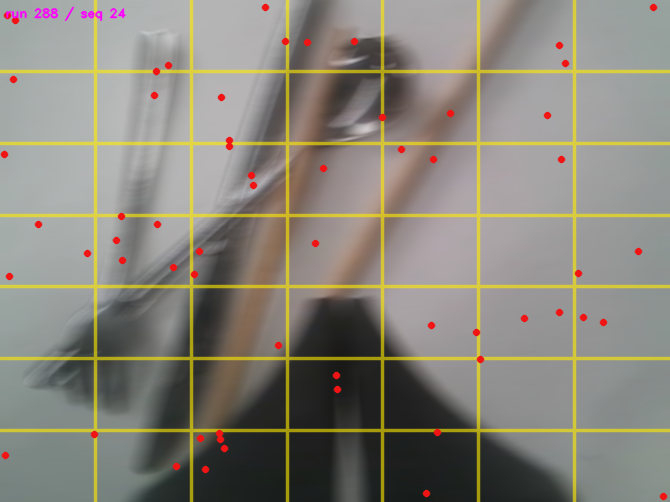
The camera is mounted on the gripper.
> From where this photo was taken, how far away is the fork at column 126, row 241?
21.6 cm
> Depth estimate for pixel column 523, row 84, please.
20.3 cm
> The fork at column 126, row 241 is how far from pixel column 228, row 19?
10.0 cm
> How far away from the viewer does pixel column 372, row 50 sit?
19.9 cm
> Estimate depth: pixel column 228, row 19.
20.9 cm
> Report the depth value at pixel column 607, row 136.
20.1 cm
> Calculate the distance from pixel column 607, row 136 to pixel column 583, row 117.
1.2 cm
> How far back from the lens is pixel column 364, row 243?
20.9 cm
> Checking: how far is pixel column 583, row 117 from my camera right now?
20.2 cm
